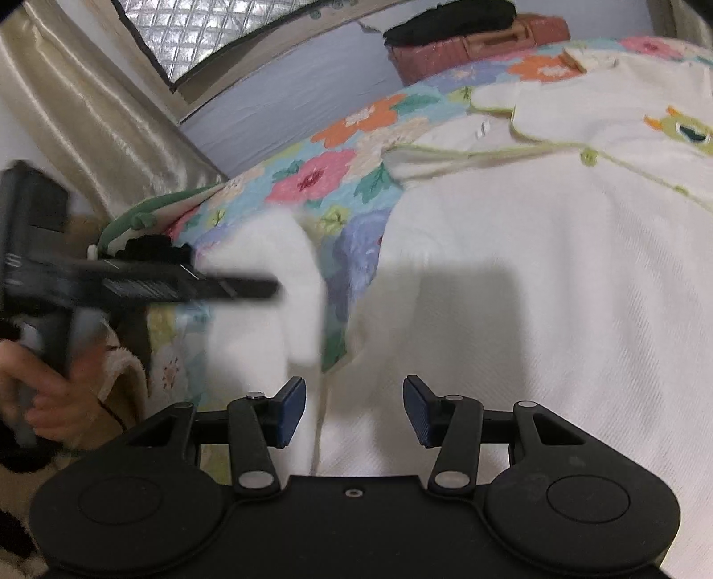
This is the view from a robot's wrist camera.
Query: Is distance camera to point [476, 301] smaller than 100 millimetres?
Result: no
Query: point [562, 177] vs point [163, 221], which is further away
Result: point [163, 221]
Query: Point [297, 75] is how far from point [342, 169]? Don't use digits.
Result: six hundred seven millimetres
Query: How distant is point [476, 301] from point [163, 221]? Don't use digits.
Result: six hundred eighty-five millimetres
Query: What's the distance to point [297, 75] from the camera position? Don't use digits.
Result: eight hundred three millimetres
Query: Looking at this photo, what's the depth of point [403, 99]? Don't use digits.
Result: five hundred twenty millimetres
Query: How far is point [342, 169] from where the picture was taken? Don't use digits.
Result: four hundred sixty-four millimetres
